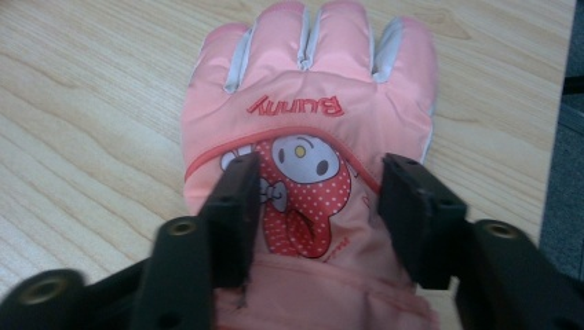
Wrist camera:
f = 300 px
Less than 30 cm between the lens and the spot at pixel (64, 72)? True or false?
True

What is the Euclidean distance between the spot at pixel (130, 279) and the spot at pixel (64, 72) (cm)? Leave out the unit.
13.1

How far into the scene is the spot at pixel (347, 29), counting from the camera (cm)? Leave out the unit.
11.4

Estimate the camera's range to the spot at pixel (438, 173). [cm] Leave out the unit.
14.7

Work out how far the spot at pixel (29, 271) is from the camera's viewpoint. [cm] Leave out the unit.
11.0

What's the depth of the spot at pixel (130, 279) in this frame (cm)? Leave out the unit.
6.4

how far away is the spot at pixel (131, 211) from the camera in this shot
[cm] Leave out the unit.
12.2

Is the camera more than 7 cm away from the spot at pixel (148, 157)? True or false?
True

